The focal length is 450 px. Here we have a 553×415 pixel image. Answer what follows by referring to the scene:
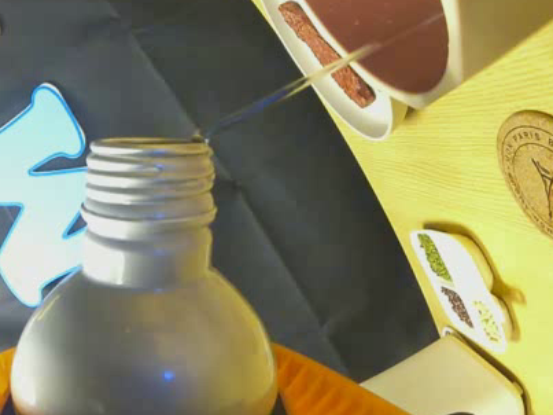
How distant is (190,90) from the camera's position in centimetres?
61.5

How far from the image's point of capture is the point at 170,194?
0.299ft

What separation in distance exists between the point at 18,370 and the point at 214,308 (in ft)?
0.169

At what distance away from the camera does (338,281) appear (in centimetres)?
68.4

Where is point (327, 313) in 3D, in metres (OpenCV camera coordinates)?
(0.087, 0.191, 0.695)

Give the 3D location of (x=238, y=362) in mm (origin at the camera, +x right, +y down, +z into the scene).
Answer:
(-7, 40, 97)

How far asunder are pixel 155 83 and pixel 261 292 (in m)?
0.392

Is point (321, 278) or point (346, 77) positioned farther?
point (321, 278)

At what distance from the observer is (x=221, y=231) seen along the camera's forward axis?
66.0 cm

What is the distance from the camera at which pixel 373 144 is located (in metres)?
0.409

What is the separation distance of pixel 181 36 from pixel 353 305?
1.752 ft

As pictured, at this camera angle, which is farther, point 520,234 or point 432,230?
point 432,230

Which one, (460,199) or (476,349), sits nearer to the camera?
(460,199)

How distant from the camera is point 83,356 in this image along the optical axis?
0.084m

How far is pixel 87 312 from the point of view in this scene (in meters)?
0.089

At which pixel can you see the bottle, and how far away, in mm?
[143,366], 85 mm

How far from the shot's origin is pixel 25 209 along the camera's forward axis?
2.111 ft

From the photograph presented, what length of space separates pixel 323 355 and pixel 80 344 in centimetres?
68.2

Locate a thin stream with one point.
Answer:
(310,84)
